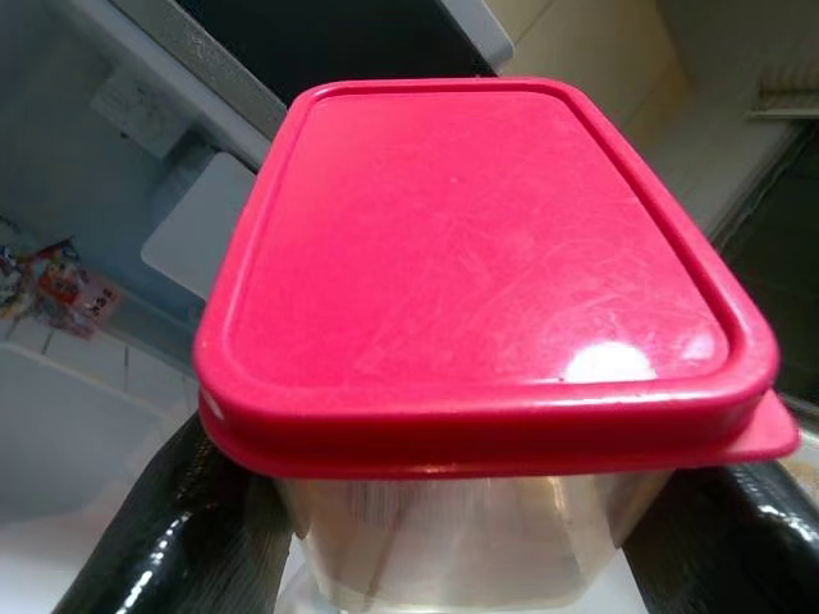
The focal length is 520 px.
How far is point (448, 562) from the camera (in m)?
0.078
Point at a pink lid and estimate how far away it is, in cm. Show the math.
Location: (486, 269)
Edge pixels: (217, 283), (728, 271)
Apparent span = √((728 − 217)² + (283 − 271)²) = 511 px
Real span ≈ 5.9 cm
Depth = focal length × real span ÷ apparent span = 520 × 5.9 ÷ 511 = 6.0 cm
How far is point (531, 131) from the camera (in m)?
0.081
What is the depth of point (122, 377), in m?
0.451
